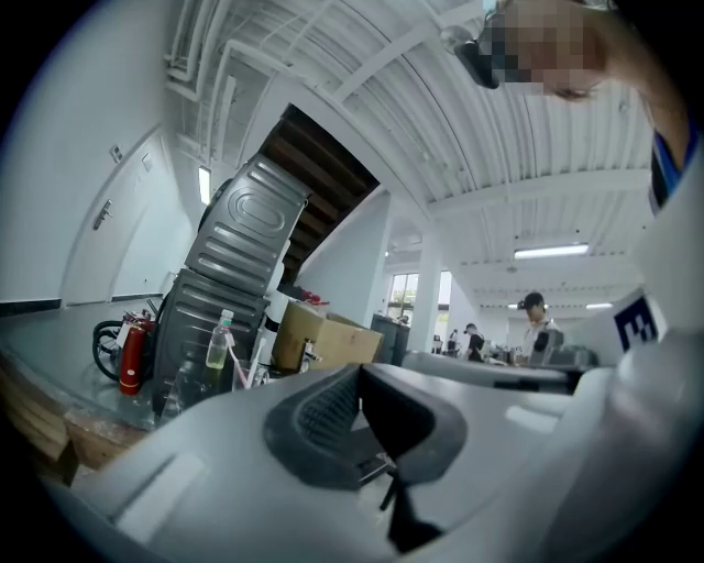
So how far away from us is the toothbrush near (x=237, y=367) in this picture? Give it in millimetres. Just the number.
355
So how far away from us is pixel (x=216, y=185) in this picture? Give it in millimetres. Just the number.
2139
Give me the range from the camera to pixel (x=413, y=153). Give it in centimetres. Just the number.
150.6
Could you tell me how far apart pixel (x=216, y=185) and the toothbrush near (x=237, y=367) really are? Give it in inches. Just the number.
132.8
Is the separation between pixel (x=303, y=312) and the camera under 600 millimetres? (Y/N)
N
